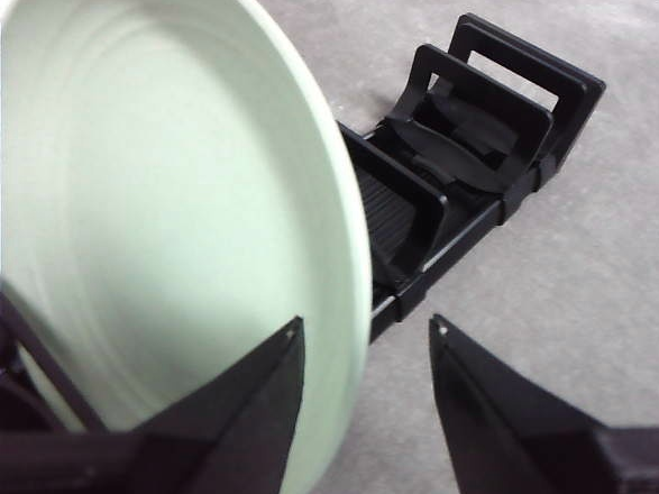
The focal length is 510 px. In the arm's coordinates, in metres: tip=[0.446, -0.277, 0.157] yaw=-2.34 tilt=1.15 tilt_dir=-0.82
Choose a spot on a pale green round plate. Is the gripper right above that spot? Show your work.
Pale green round plate: at (183, 215)
Spot straight below the gripper: (367, 332)
Gap right in the image: about -0.064 m
Gap up in the image: about 0.060 m
Image right, in the arm's axes = (cos(yaw), sin(yaw)) = (cos(-2.34), sin(-2.34)) = (-0.696, -0.718)
Image up, in the arm's axes = (-sin(yaw), cos(yaw)) = (0.718, -0.696)
Move = gap right * image right + gap up * image up = -0.064 * (-0.696, -0.718) + 0.060 * (0.718, -0.696) = (0.088, 0.004) m
New position = tip + move = (0.446, -0.277) + (0.088, 0.004) = (0.534, -0.273) m
Length of the move = sqrt(0.088^2 + 0.004^2) = 0.088 m
Lined up (within 0.02 m)? 0.088 >= 0.02, so no
